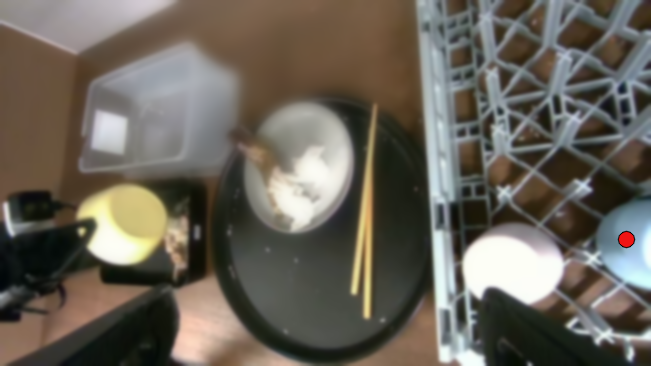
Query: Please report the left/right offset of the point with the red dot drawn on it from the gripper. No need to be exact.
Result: 9 inches to the right
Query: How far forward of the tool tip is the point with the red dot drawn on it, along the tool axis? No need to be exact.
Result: around 5 inches
